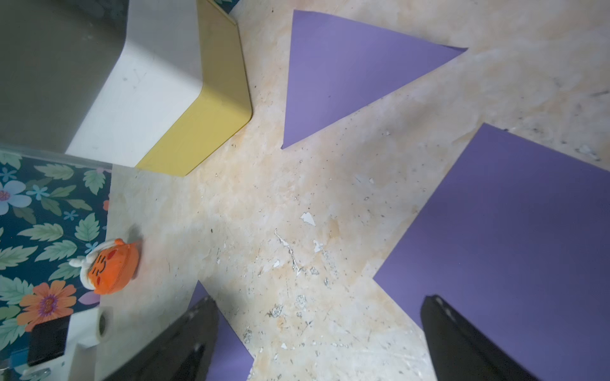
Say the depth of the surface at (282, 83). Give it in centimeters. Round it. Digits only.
29
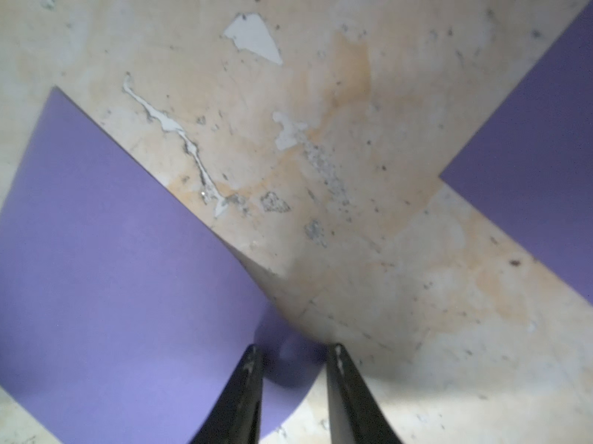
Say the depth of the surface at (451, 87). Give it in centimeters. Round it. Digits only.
7
